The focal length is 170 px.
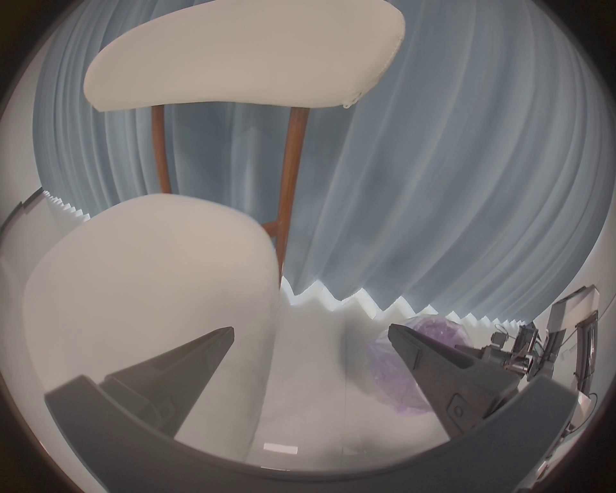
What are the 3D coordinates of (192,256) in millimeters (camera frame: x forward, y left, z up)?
(179, 142, -12)

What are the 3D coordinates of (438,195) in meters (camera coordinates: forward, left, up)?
(0.435, -0.415, 0.163)

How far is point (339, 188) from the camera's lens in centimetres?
41.2

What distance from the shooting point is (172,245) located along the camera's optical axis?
7.16 inches

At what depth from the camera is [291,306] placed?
642 mm

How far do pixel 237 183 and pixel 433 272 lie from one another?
870mm

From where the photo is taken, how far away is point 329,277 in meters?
0.676

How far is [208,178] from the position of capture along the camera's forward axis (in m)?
0.412

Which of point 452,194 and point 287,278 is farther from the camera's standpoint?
point 287,278

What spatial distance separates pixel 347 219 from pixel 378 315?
515 millimetres

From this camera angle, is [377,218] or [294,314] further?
[294,314]

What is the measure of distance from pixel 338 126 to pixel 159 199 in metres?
0.388

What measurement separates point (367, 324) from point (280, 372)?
1.354ft

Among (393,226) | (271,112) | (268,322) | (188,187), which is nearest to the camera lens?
(268,322)

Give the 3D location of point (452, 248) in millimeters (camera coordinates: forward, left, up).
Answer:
(563, -605, -7)

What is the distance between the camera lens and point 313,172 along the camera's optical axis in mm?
401

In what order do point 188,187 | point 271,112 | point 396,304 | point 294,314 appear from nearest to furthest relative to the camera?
point 271,112
point 188,187
point 294,314
point 396,304

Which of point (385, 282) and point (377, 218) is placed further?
point (385, 282)

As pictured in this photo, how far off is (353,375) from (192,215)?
67.1 cm

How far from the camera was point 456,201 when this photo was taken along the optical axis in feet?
1.311

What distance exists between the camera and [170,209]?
0.229 metres

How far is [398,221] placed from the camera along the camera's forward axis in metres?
0.462

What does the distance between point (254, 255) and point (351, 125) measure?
32.6cm
